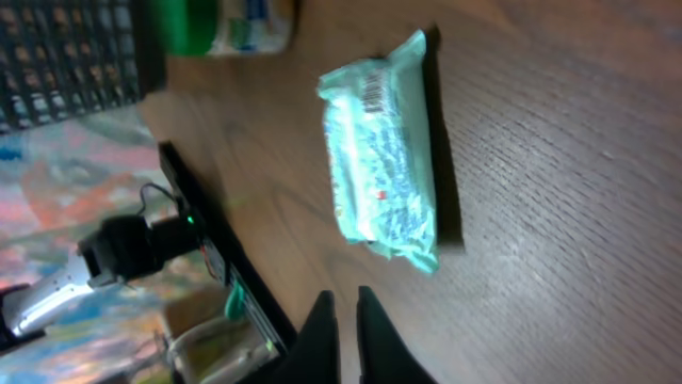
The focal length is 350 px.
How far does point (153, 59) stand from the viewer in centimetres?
51.4

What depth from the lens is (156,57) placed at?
1.681 feet

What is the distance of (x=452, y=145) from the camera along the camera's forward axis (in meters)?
0.18

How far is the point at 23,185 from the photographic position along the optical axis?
0.91 meters

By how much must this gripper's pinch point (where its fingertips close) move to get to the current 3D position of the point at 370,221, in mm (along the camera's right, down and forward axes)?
(20, -16, 114)

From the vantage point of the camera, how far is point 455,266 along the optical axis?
0.20 m

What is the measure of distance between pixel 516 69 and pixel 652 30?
0.145 ft

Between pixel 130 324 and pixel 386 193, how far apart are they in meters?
1.58

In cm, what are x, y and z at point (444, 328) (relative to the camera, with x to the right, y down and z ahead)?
(7.0, 9.0, 22.6)

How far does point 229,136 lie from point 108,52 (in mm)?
226

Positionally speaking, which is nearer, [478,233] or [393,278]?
[478,233]

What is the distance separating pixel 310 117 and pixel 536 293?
0.639 feet

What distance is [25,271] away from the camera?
38.63 inches

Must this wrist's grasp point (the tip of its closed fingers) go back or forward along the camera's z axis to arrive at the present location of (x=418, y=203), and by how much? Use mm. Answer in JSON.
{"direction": "forward", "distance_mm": 93}

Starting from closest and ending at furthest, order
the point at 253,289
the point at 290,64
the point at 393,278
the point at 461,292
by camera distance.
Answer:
the point at 461,292
the point at 393,278
the point at 290,64
the point at 253,289

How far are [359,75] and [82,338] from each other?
5.339 ft

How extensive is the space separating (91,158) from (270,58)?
936mm

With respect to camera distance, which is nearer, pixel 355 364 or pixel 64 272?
pixel 355 364

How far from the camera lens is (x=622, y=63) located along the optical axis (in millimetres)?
121

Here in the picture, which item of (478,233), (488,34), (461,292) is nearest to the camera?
(488,34)

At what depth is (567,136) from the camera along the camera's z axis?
14.1 cm

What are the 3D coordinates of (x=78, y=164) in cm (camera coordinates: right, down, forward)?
(-73.2, -7.3, 96.5)

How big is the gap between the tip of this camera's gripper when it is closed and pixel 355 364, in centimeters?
27.3

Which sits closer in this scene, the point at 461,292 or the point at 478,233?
the point at 478,233

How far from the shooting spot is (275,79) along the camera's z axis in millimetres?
301

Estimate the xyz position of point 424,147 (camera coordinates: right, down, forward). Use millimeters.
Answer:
(47, -23, 186)

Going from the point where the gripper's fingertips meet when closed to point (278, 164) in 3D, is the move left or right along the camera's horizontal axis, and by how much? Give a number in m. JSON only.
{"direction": "left", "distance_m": 0.058}
